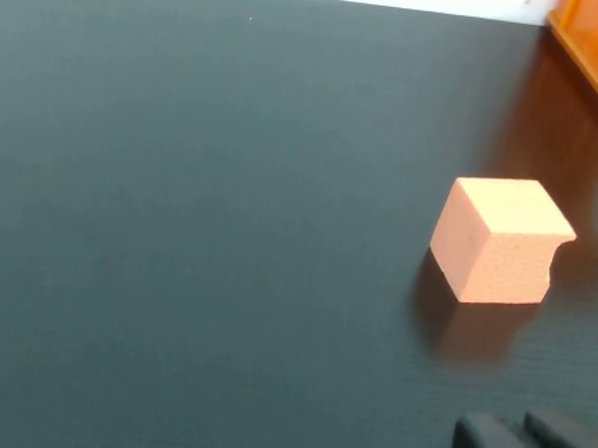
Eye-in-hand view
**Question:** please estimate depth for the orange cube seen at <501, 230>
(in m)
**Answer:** 0.318 m

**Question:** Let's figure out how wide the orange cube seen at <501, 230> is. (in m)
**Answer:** 0.052 m

